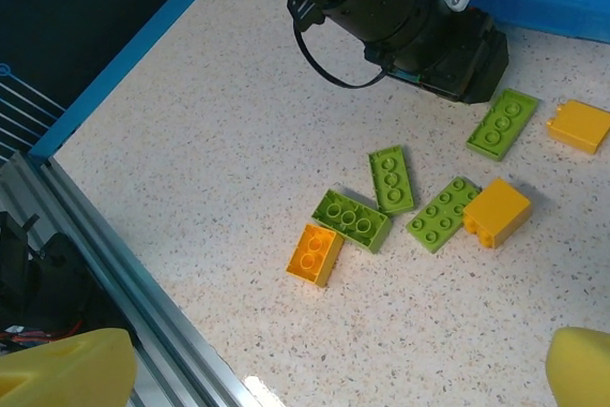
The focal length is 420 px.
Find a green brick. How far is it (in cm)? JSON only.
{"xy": [437, 222], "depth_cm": 34.7}
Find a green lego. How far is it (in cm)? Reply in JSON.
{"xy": [508, 115], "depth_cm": 36.1}
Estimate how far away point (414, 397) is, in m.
0.306
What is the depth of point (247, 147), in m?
0.468
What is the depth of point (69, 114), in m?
0.647
